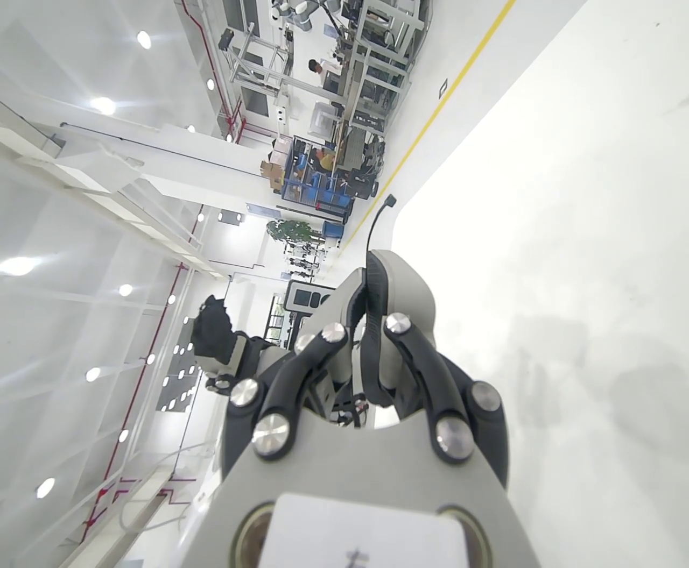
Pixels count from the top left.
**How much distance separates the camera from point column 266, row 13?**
4244 mm or so.

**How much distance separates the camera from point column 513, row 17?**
1441 mm or so.

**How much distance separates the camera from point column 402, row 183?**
2728 mm or so.

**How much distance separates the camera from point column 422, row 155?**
2327 mm or so.

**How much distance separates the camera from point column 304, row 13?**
2758 mm or so.

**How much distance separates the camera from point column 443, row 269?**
386 mm or so.

